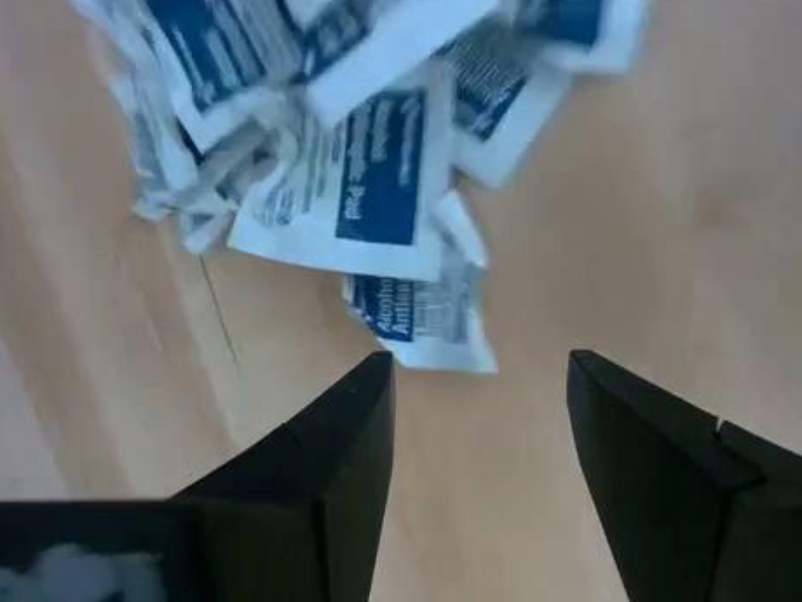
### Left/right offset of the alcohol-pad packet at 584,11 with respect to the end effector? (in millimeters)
Right: 20 millimeters.

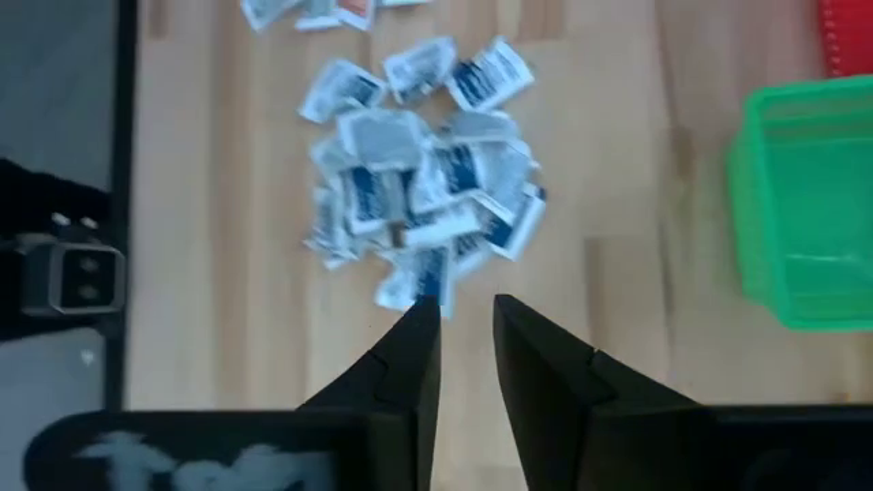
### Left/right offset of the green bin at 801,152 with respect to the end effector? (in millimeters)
Right: 197 millimeters.

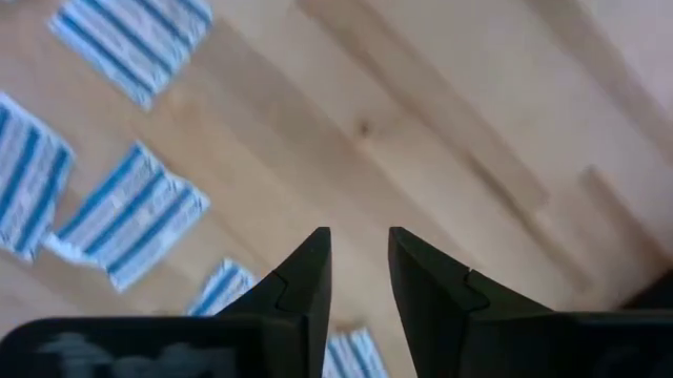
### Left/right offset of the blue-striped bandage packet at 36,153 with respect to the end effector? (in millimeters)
Left: 181 millimeters.

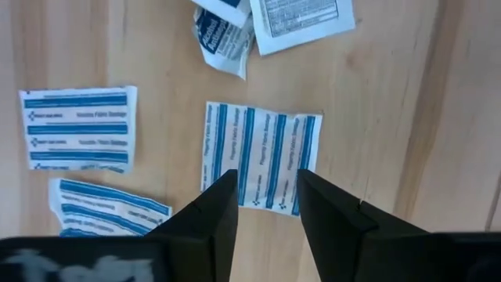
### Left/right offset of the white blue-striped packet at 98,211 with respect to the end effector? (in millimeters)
Left: 114 millimeters.

